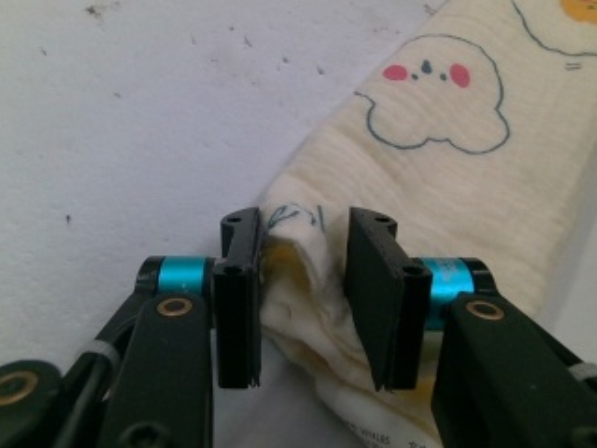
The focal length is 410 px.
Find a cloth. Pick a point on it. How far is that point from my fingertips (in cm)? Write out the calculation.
Where the fingertips would meet: pixel (299, 250), depth ≈ 11.4 cm
Cloth: pixel (456, 144), depth ≈ 13.2 cm
Forward = object depth − fingertip depth = 13.2 − 11.4 = 1.8 cm
Right of the fingertips ≈ 5.3 cm
Down from the fingertips ≈ -3.3 cm
Total distance = √(forward² + right² + down²) = √(1.8² + 5.3² + (-3.3)²) = 6.5 cm
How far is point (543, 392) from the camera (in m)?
0.05
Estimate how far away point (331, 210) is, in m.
0.11
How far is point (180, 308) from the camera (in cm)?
7.0
